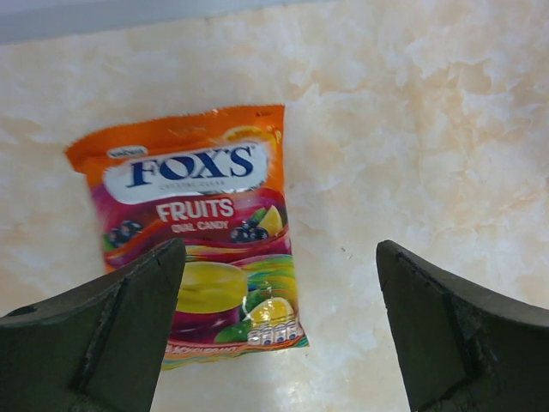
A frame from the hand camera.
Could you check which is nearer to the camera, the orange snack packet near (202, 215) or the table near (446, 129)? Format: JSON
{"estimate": "orange snack packet"}
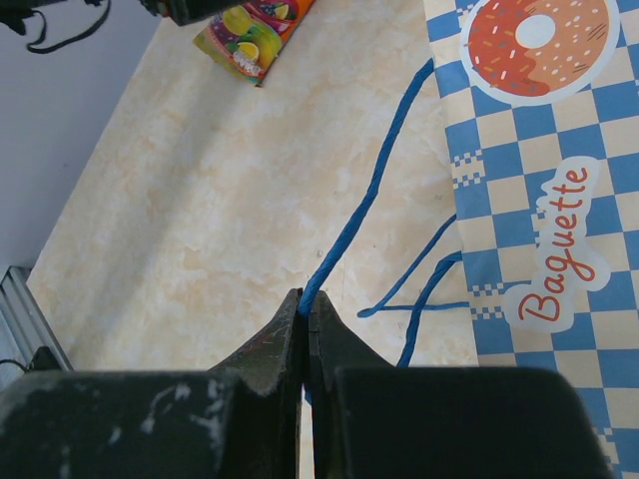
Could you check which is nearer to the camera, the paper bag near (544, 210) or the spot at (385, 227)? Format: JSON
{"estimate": "paper bag near (544, 210)"}
